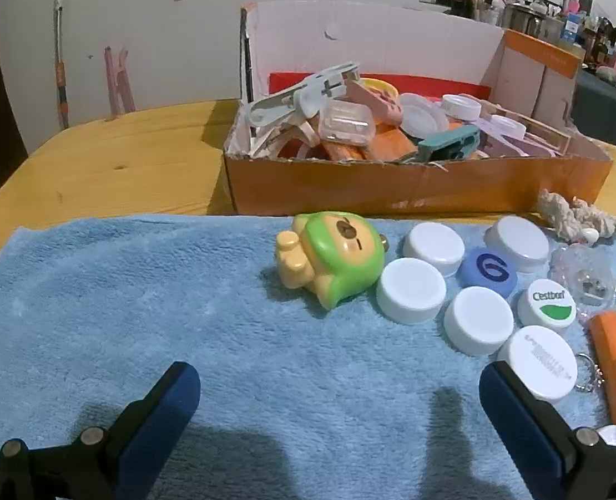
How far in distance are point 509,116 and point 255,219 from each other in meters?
0.239

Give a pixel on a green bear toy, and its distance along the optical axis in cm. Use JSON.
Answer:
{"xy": [333, 259], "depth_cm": 13.6}

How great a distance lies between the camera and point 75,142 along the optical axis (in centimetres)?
32.9

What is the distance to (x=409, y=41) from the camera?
0.988ft

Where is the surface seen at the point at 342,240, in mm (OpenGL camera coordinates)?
(14, 4, -139)

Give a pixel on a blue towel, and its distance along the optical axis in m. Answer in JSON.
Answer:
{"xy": [116, 304], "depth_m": 0.155}

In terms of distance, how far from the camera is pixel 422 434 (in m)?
0.109

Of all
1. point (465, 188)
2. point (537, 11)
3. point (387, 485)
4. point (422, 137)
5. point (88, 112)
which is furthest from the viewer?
point (88, 112)

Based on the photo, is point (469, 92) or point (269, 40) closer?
point (269, 40)

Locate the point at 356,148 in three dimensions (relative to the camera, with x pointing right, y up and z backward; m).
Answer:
(0.029, 0.063, -0.201)

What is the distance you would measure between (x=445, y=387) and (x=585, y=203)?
183 millimetres

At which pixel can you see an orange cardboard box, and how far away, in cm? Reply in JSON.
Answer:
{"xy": [416, 184], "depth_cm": 17.8}

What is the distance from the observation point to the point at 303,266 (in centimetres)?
13.7

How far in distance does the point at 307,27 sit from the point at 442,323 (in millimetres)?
302

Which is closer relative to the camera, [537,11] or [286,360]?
[286,360]

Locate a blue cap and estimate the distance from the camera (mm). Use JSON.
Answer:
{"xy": [488, 270], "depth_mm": 154}

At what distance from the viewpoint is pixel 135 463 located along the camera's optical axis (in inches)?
2.45

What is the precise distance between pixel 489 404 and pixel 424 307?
54mm

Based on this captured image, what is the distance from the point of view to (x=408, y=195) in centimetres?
18.5

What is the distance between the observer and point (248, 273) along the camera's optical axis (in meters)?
0.168

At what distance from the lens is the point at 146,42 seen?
0.974m
